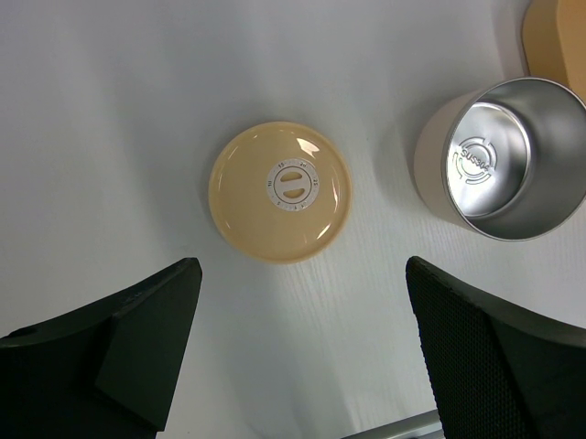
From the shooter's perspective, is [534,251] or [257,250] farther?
[534,251]

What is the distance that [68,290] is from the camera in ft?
0.957

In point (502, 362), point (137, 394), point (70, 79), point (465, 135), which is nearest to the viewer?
point (502, 362)

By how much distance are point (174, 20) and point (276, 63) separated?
0.269ft

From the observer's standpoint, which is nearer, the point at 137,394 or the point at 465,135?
the point at 137,394

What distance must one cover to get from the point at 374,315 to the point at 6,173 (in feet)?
1.059

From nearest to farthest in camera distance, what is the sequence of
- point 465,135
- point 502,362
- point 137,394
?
point 502,362
point 137,394
point 465,135

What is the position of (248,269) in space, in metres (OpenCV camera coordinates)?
(-0.042, 0.042, 0.304)

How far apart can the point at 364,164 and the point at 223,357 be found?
208 mm

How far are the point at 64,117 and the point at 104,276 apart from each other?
129mm

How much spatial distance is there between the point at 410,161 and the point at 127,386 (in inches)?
10.63

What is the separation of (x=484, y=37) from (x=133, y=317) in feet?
1.090

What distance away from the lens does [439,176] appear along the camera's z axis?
25.8 cm

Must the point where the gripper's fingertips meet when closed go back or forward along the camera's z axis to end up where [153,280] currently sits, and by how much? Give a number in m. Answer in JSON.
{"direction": "back", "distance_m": 0.034}

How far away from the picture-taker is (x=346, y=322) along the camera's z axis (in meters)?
0.322

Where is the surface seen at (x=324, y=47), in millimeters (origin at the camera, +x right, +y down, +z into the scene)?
(21, -137, 281)

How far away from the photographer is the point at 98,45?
10.44 inches

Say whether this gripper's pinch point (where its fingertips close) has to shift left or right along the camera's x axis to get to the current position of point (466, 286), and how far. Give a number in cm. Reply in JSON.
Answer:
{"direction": "right", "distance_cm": 5.0}

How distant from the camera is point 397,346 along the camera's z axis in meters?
0.331

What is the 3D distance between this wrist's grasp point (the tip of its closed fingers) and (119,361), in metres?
0.078

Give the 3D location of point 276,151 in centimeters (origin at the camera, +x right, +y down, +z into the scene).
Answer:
(-1.7, -5.4, 28.0)

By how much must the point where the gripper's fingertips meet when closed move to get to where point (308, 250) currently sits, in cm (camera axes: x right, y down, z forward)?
(0.8, 0.6, 14.9)

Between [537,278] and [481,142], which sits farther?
[537,278]

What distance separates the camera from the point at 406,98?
0.294m

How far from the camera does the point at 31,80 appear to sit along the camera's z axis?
0.868ft

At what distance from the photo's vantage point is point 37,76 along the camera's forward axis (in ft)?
0.868

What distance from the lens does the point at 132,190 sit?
284 millimetres
